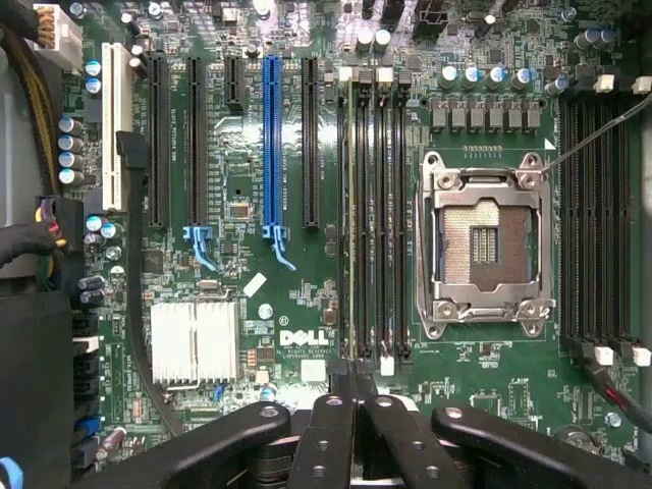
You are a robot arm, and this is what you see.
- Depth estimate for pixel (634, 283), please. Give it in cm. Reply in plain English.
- Pixel (634, 283) is at a depth of 22.5 cm.
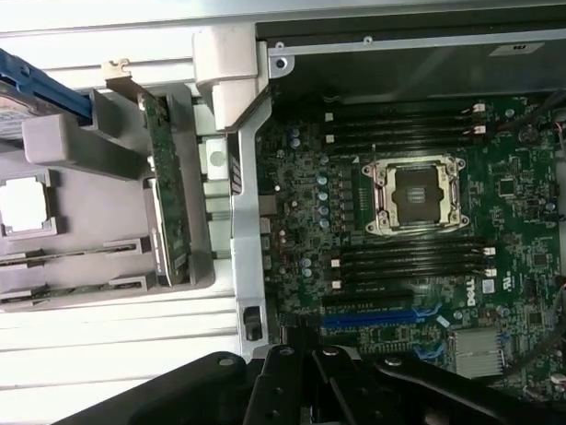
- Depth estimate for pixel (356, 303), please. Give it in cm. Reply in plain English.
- Pixel (356, 303) is at a depth of 35.7 cm.
